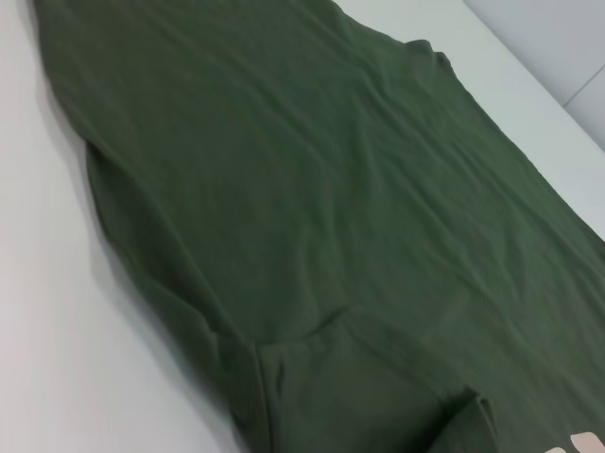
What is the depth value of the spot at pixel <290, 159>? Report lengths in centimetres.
approx. 35.6 cm
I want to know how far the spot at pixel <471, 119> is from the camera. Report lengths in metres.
approx. 0.622 m
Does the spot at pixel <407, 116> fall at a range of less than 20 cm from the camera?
nope
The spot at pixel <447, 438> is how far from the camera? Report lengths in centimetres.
approx. 25.3 cm
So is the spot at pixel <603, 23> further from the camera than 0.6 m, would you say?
yep
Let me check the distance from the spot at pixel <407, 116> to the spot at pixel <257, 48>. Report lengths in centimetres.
approx. 15.7 cm
